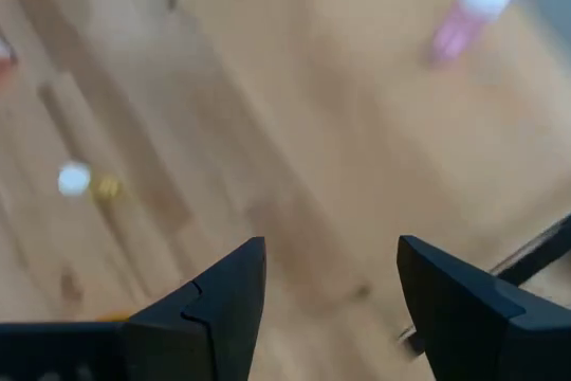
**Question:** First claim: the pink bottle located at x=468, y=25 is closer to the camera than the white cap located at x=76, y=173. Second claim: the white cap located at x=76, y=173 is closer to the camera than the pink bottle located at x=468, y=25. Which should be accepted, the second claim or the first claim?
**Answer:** the first claim

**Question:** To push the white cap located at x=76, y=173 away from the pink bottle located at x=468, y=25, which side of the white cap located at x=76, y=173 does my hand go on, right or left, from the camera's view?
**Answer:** right

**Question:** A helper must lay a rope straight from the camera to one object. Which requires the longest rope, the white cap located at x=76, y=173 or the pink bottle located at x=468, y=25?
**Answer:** the white cap

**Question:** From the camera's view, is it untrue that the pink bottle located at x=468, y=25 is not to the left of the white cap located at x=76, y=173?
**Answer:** no

